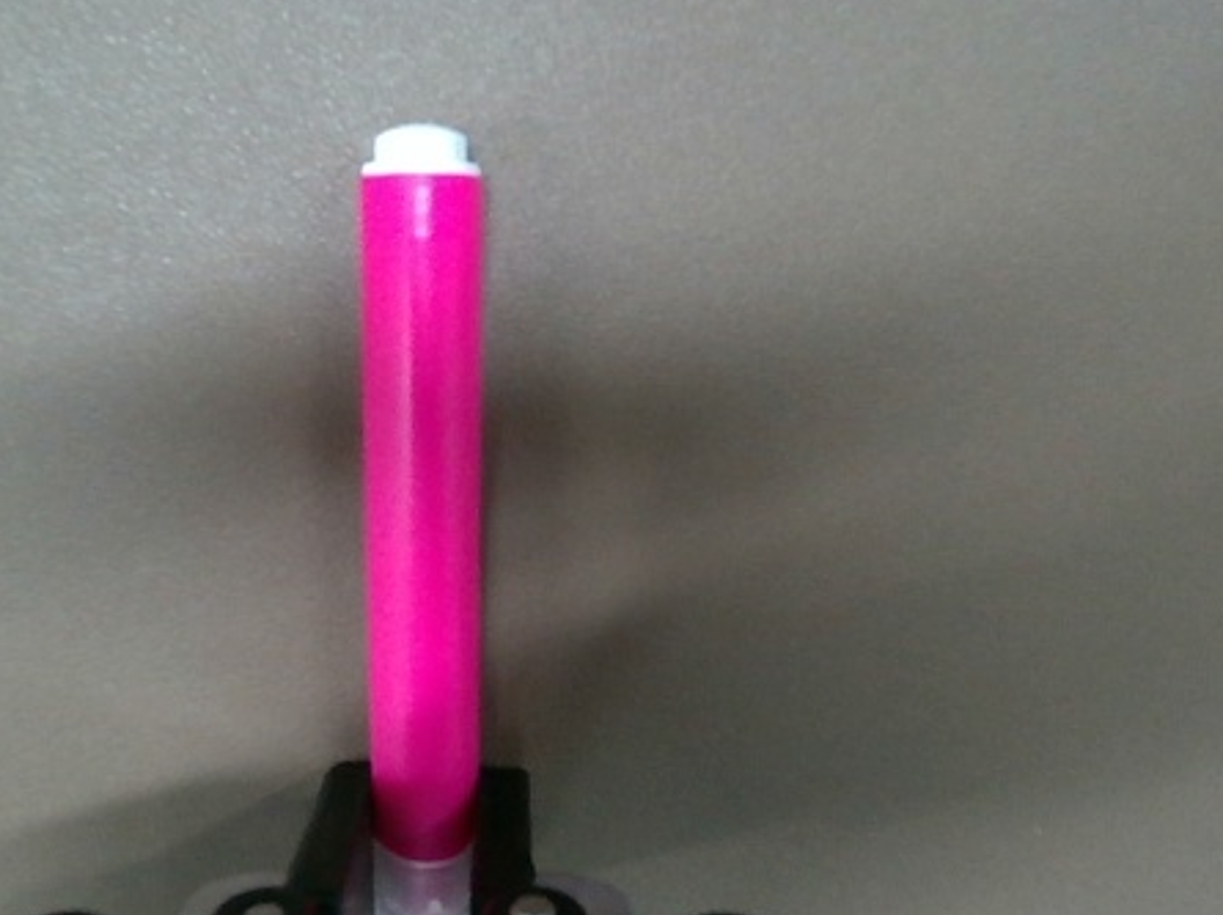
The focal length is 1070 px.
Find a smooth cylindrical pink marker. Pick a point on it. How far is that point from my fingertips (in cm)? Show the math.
Where the fingertips would meet: at (422, 834), depth ~ 16.4 cm
Smooth cylindrical pink marker: at (421, 212), depth ~ 12.0 cm
Forward = object depth - fingertip depth = 12.0 - 16.4 = -4.4 cm
Right of the fingertips ~ 0.3 cm
Down from the fingertips ~ -8.7 cm
Total distance = sqrt(forward**2 + right**2 + down**2) = sqrt((-4.4)**2 + 0.3**2 + (-8.7)**2) = 9.8 cm
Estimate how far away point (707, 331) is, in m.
0.139
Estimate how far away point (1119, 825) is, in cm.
15.7
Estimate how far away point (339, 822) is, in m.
0.141
